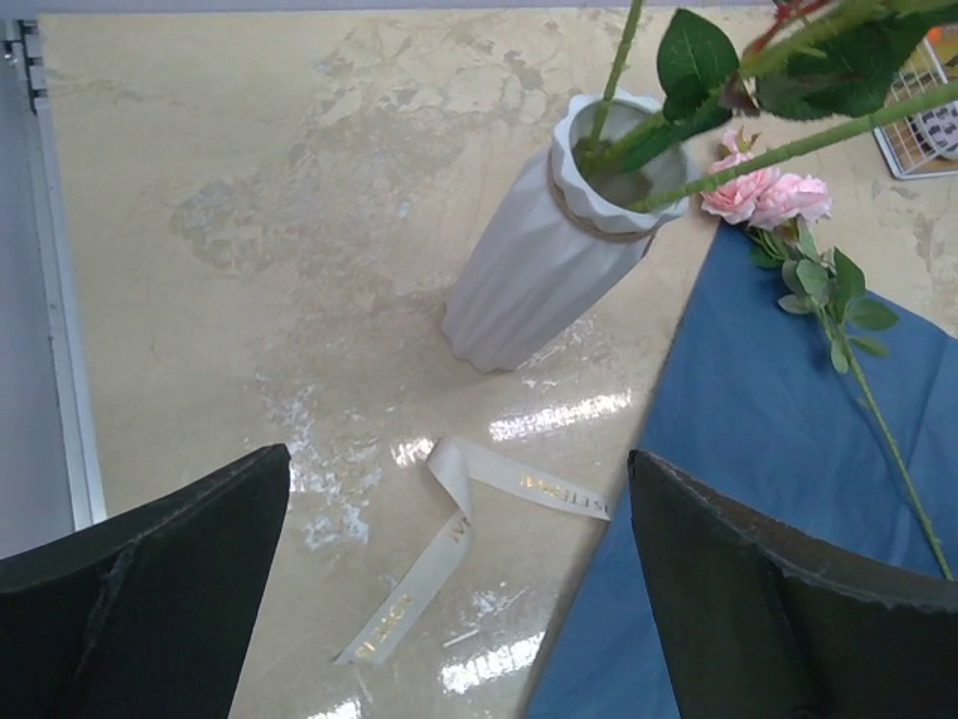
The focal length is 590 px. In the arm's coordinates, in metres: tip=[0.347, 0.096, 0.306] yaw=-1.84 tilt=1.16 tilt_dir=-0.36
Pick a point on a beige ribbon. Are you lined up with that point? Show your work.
Beige ribbon: pixel (457, 460)
Spot straight below the gripper: (385, 517)
Offset right in the image: about 0.048 m
Offset up in the image: about 0.040 m
Image right, in the arm's axes = (cos(yaw), sin(yaw)) = (cos(-1.84), sin(-1.84)) = (-0.266, -0.964)
Image up, in the arm's axes = (-sin(yaw), cos(yaw)) = (0.964, -0.266)
Move = offset right * image right + offset up * image up = 0.048 * (-0.266, -0.964) + 0.040 * (0.964, -0.266) = (0.026, -0.057) m
Goal = tip + move = (0.347, 0.096) + (0.026, -0.057) = (0.373, 0.039) m
Distance to move = sqrt(0.026^2 + (-0.057)^2) = 0.063 m
Lined up (within 0.02 m)? 0.063 >= 0.02, so no
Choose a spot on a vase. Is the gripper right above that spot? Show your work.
Vase: pixel (557, 246)
Spot straight below the gripper: (385, 517)
Offset right in the image: about 0.064 m
Offset up in the image: about 0.119 m
Image right, in the arm's axes = (cos(yaw), sin(yaw)) = (cos(-1.84), sin(-1.84)) = (-0.266, -0.964)
Image up, in the arm's axes = (-sin(yaw), cos(yaw)) = (0.964, -0.266)
Move = offset right * image right + offset up * image up = 0.064 * (-0.266, -0.964) + 0.119 * (0.964, -0.266) = (0.098, -0.093) m
Goal = tip + move = (0.347, 0.096) + (0.098, -0.093) = (0.445, 0.003) m
Distance to move = sqrt(0.098^2 + (-0.093)^2) = 0.135 m
Lined up (within 0.02 m)? 0.135 >= 0.02, so no
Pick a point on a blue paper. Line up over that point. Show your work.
Blue paper: pixel (753, 412)
Spot straight below the gripper: (385, 517)
Offset right in the image: about 0.321 m
Offset up in the image: about 0.095 m
Image right, in the arm's axes = (cos(yaw), sin(yaw)) = (cos(-1.84), sin(-1.84)) = (-0.266, -0.964)
Image up, in the arm's axes = (-sin(yaw), cos(yaw)) = (0.964, -0.266)
Move = offset right * image right + offset up * image up = 0.321 * (-0.266, -0.964) + 0.095 * (0.964, -0.266) = (0.006, -0.335) m
Goal = tip + move = (0.347, 0.096) + (0.006, -0.335) = (0.353, -0.239) m
Distance to move = sqrt(0.006^2 + (-0.335)^2) = 0.335 m
Lined up already (within 0.02 m)? 0.335 >= 0.02, so no
